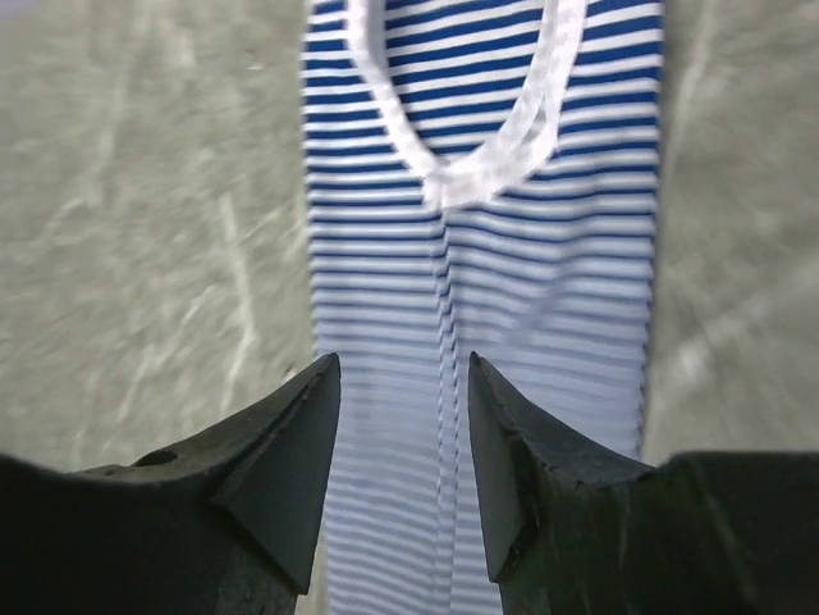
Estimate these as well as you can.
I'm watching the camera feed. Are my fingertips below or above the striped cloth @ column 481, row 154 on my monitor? The fingertips appear below the striped cloth @ column 481, row 154 in the frame.
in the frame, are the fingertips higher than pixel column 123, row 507 Yes.
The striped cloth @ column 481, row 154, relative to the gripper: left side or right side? Going by the photo, right.
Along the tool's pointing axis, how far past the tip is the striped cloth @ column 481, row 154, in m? That'd be 0.138 m.
